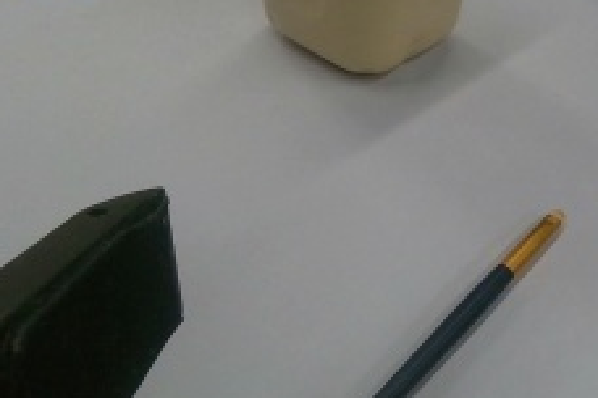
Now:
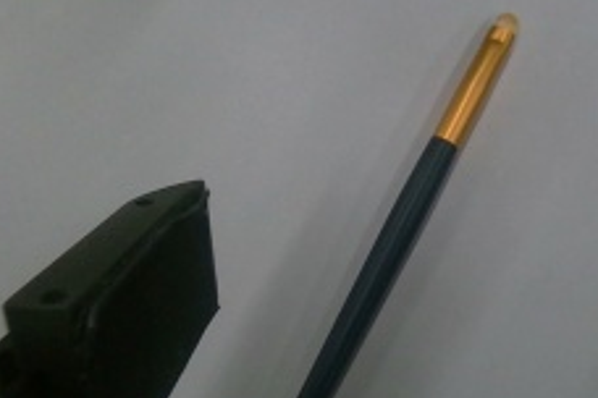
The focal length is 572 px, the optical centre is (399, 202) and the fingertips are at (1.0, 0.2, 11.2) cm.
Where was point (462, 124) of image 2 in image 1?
[520, 261]
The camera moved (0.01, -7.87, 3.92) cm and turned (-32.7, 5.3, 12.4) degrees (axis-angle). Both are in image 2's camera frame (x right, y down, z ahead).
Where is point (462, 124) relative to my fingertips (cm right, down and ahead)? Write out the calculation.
Match in image 1: (520, 261)
Lens distortion: small
Without the rotation = (520, 261) rotated by (32.7, -5.3, -12.4) degrees = (448, -109)
Shift in y = -109 - 124 = -233 px
Pixels from centre = -109 - 202 = -311 px
Depth = (focal length * move down - pixels from centre * move ahead) / shift = (572 * (-7.87) - (-311) * 3.92) / (-233) = (-4501.64 - (-1219.12)) / (-233) = -3282.52 / (-233) = 14.1 cm
Right of the camera = (x - centre x) * depth / focal length = (462 - 399) * 14.1 / 572 = 1.6 cm
Down from the camera = (y - centre y) * depth / focal length = (124 - 202) * 14.1 / 572 = -1.9 cm
Offset = (right, down, depth) - fingertips = (1.6, -1.9, 14.1) - (1.0, 0.2, 11.2) = (0.6, -2.1, 2.9) cm
If I closed now, would that point be between the fingertips? no
